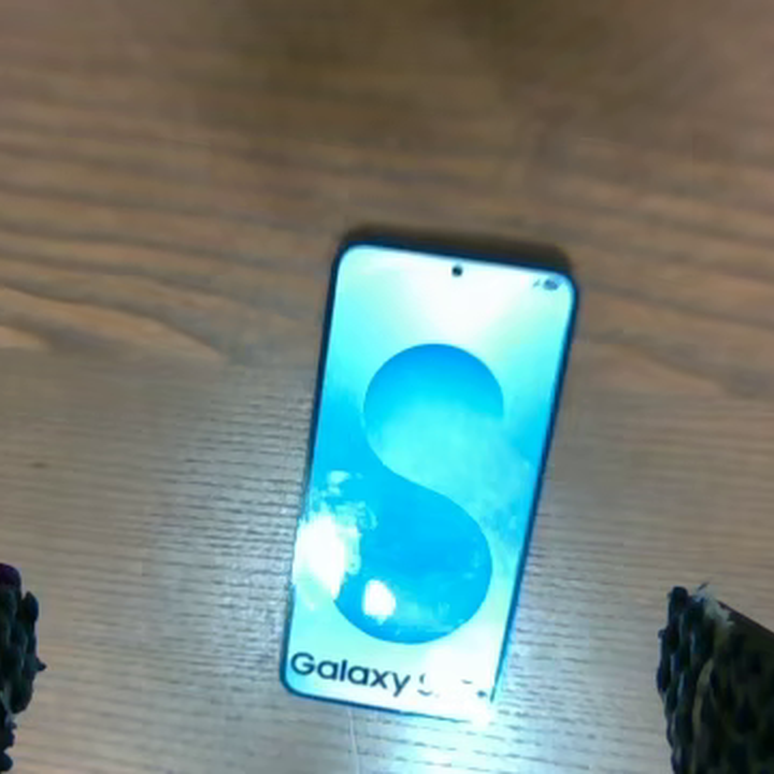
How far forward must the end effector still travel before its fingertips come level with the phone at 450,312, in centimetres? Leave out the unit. 13.1
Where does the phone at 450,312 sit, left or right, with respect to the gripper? right
